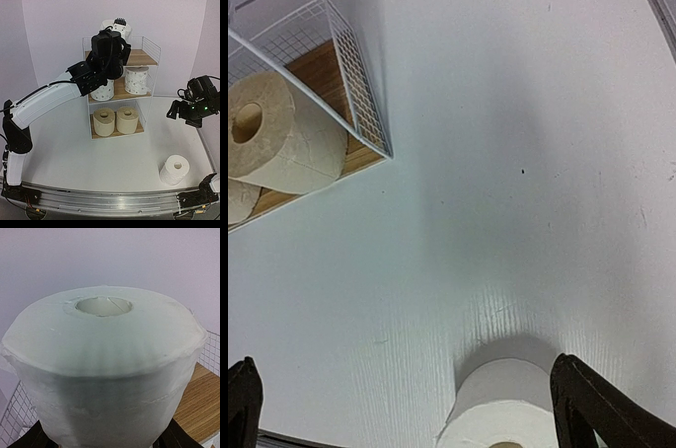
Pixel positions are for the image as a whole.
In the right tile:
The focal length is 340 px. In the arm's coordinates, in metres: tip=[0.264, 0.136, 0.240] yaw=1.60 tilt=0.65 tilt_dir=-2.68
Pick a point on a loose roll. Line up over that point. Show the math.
Loose roll: at (507, 414)
Spot straight below the gripper: (479, 292)
Offset right in the image ≈ 0.032 m
Offset up in the image ≈ -0.083 m
Image right, in the arm's axes = (cos(yaw), sin(yaw)) = (cos(1.60), sin(1.60)) = (-0.029, 1.000)
Image up, in the arm's axes = (-sin(yaw), cos(yaw)) = (-1.000, -0.029)
Move = offset right · image right + offset up · image up = 0.032 · (-0.029, 1.000) + (-0.083) · (-1.000, -0.029) = (0.082, 0.034) m
Goal = tip + move = (0.264, 0.136) + (0.082, 0.034) = (0.346, 0.170) m
Length of the move = √(0.082² + 0.034²) = 0.089 m
Already lined up (within 0.02 m)? 0.089 ≥ 0.02, so no
